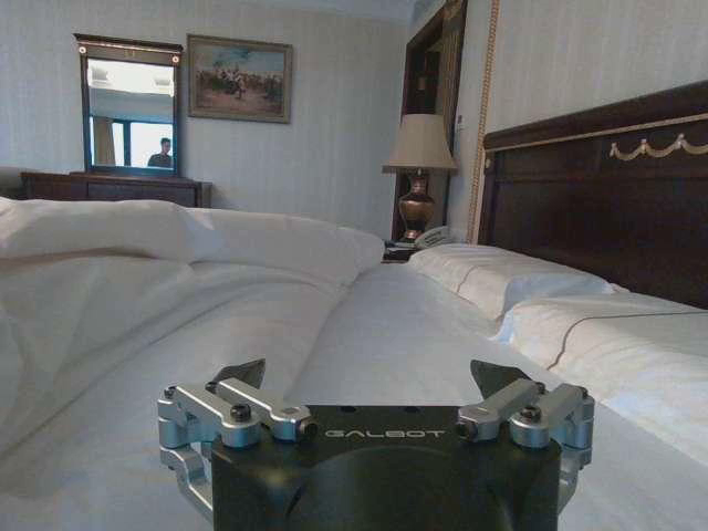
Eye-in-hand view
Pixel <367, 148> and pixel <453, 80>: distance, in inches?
approx 47.0 inches
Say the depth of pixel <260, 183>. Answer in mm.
It's 3544 millimeters away.
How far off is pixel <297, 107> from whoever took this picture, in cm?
348.3 centimeters from the camera.
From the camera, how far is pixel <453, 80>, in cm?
That's 253.4 centimeters.
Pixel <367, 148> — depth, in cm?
363.3 centimeters or so.
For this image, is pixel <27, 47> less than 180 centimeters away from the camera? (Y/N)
N.
